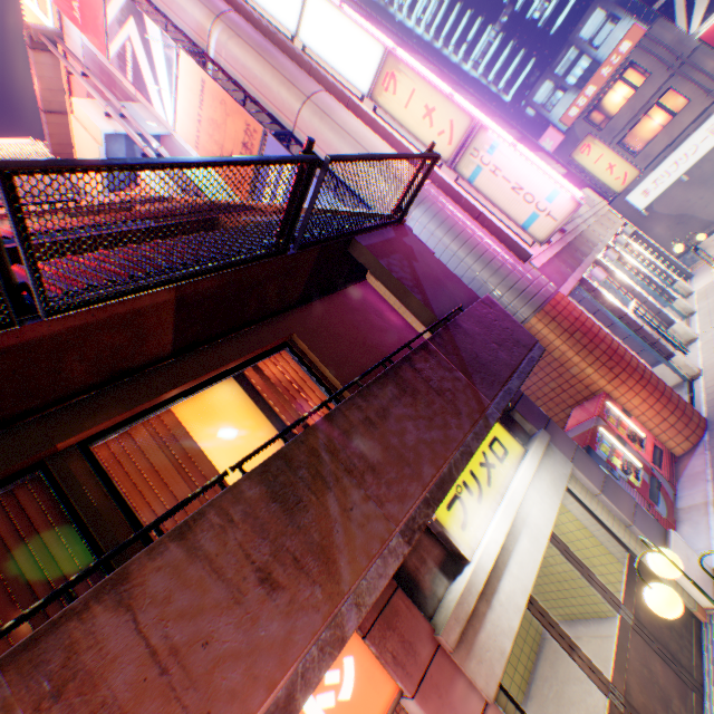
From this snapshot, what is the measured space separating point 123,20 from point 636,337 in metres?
20.3

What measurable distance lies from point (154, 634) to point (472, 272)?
935cm

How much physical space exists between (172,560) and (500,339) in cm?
451

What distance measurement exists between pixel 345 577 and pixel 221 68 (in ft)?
50.2

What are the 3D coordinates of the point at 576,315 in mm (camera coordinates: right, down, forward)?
(5474, -1045, 8914)

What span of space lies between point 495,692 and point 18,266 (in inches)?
251

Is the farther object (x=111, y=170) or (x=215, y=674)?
(x=111, y=170)

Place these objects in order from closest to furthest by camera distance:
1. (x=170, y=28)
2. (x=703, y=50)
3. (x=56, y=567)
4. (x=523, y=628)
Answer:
(x=56, y=567), (x=523, y=628), (x=170, y=28), (x=703, y=50)

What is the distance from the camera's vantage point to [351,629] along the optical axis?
2273 mm

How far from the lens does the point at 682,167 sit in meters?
23.6

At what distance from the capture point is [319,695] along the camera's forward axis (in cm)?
279

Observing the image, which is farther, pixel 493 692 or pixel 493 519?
pixel 493 519

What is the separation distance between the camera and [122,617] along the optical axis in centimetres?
186

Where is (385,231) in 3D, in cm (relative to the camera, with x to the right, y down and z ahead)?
(46, -202, 574)

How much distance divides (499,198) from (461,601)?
976 centimetres

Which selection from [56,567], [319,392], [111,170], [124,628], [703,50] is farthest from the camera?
[703,50]

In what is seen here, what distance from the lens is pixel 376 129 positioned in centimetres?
1041

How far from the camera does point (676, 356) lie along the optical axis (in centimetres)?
1035

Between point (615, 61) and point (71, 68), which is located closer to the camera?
point (71, 68)

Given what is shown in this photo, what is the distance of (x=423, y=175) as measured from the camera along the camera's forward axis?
5285 millimetres

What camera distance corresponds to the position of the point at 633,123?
79.9 feet

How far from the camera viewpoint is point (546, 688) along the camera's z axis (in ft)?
19.7

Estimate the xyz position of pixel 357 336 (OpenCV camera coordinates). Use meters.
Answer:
(0.01, -0.34, 5.82)
